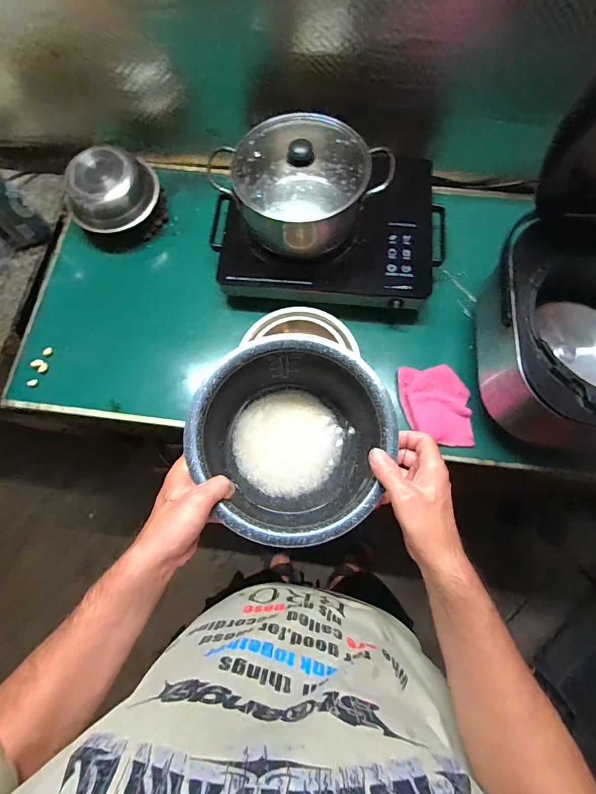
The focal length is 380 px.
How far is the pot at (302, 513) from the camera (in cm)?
47.7
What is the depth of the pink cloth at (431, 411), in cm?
68.3
